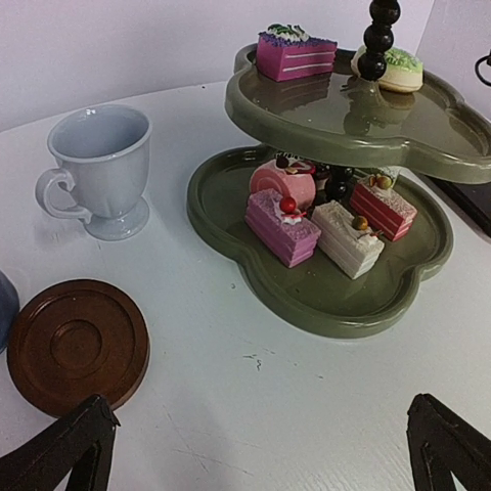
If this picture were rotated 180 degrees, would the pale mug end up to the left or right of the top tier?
right
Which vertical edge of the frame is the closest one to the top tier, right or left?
right
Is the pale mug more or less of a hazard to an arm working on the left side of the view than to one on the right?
more
